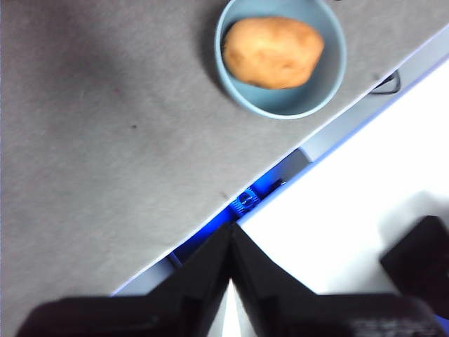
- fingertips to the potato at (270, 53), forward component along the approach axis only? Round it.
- about 19cm
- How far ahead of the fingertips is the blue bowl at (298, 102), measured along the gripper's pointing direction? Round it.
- about 21cm
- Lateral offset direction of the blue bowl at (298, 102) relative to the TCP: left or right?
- right
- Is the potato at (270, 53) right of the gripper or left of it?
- right
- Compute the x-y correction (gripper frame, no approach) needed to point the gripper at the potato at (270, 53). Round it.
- 3cm to the right / 7cm up
